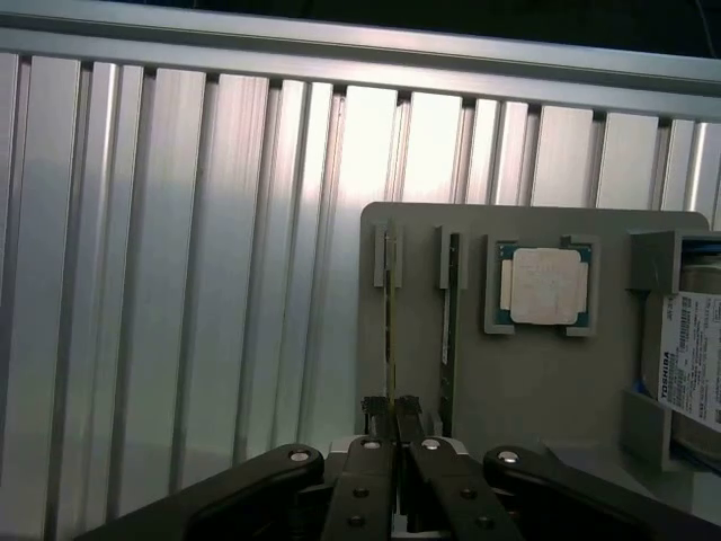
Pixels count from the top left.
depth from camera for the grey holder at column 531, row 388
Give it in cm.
It's roughly 26.3 centimetres from the lens.

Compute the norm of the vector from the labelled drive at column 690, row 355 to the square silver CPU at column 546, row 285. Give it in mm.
About 74 millimetres.

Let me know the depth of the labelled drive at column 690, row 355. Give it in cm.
About 21.6 centimetres.

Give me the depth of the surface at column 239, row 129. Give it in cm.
About 27.1 centimetres.

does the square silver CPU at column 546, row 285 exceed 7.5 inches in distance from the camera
yes

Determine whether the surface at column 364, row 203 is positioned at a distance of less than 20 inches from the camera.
yes

